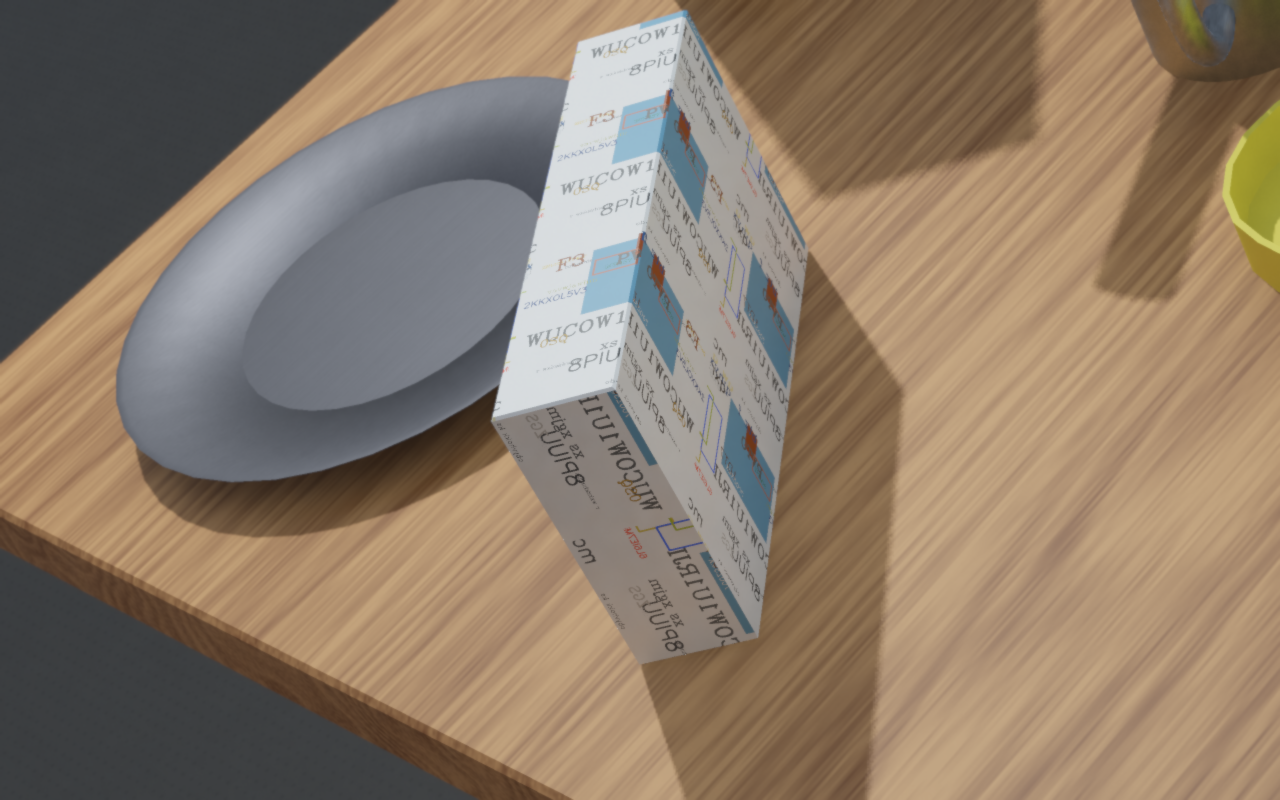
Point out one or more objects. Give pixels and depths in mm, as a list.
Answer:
- plate [346, 289]: 1131 mm

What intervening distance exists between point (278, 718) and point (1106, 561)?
1.187 meters

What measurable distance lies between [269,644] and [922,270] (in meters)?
0.232

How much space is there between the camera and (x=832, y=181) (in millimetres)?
1062

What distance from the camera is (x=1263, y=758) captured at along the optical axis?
80.0cm

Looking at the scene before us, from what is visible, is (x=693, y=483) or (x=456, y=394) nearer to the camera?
(x=693, y=483)

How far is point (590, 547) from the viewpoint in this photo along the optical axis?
35.23 inches

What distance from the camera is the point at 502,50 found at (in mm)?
1217

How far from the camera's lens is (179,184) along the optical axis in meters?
2.552

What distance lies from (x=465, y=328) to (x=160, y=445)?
0.109 meters

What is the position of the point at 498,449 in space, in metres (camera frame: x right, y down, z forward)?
(-0.045, 0.016, 1.030)

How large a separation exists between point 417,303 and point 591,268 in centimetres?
21.4

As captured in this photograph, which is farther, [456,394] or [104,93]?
[104,93]

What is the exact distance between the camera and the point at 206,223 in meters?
1.184

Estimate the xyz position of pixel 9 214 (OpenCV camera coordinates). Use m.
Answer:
(-0.510, -0.150, 2.634)

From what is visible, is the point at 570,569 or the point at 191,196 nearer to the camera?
the point at 570,569

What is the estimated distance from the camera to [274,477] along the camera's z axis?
1044 mm

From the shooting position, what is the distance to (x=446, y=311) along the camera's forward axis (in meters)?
1.094
